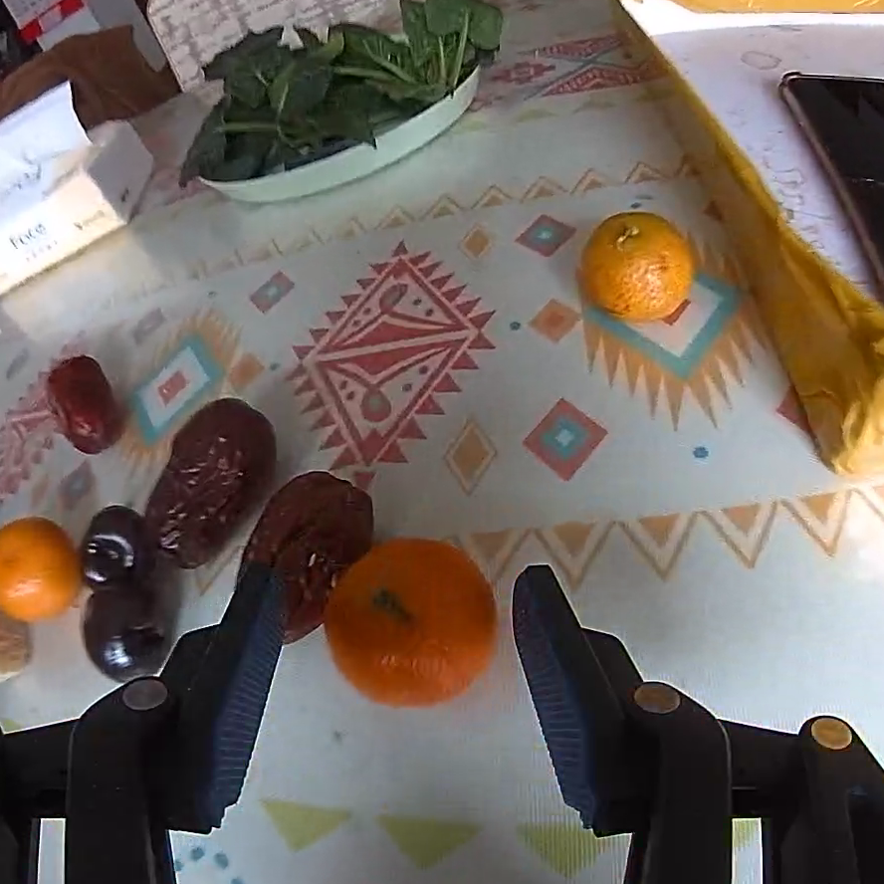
In a camera coordinate system whose z axis points into the scene, would the wrinkled red date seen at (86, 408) sit at a lower z than the orange seen at (412, 619)? Answer: no
Starting above the wrinkled red date, does the gripper need to move left in the image to reach the orange seen at (412, 619)? Answer: no
If detections are sorted by top-left-origin y in descending order, which comes first, the orange seen at (412, 619) or the wrinkled red date? Answer: the orange
Which direction, right or left as seen by the camera, moves the orange seen at (412, 619) horizontally farther from the wrinkled red date? Answer: right
A robot must accept the correct claim about distance to the camera. Which does it accept: the wrinkled red date is nearer or the orange seen at (412, 619) is nearer? Answer: the orange is nearer
